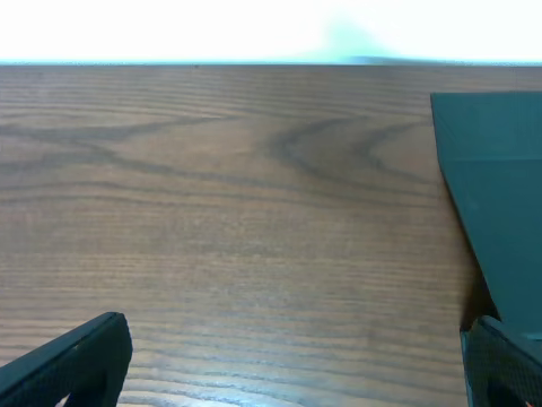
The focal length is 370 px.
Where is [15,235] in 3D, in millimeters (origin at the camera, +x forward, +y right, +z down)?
(380, -253, 32)

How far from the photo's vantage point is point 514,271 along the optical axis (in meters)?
0.274

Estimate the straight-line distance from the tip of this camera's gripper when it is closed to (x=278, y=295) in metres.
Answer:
0.253

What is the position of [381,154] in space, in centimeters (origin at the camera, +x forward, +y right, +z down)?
(37.1, 11.4, -5.1)

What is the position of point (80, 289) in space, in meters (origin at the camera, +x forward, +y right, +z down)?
(0.360, -0.180, 0.082)

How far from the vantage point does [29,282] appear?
14.42 inches

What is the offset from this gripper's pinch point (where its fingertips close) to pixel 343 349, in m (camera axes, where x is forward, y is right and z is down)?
(0.230, 0.060, 0.098)

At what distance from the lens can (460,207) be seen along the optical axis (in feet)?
1.062

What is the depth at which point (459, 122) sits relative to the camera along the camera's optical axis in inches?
14.68

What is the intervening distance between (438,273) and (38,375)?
0.337m

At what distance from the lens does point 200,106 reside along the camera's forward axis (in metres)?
0.402

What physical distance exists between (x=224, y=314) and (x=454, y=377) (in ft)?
0.701

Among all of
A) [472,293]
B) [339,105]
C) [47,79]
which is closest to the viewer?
[472,293]

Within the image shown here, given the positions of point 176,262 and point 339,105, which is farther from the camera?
point 339,105

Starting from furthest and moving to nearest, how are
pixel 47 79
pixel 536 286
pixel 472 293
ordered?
pixel 47 79 > pixel 472 293 > pixel 536 286

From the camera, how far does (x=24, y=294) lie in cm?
36.3

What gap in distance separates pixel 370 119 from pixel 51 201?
13.38 inches

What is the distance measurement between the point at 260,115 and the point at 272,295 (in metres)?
0.186

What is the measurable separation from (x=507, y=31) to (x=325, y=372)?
0.381m

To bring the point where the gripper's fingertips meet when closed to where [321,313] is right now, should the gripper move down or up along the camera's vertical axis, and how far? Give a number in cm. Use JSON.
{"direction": "down", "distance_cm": 6.8}

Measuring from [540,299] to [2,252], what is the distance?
47.8cm

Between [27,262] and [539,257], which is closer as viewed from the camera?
[539,257]

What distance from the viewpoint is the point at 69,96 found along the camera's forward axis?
41.8 cm

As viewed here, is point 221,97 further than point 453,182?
Yes

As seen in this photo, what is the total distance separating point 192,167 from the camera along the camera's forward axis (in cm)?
38.3

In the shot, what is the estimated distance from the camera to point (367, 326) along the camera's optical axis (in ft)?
1.079

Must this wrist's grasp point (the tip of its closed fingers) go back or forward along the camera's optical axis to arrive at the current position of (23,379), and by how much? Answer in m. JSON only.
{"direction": "back", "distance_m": 0.031}
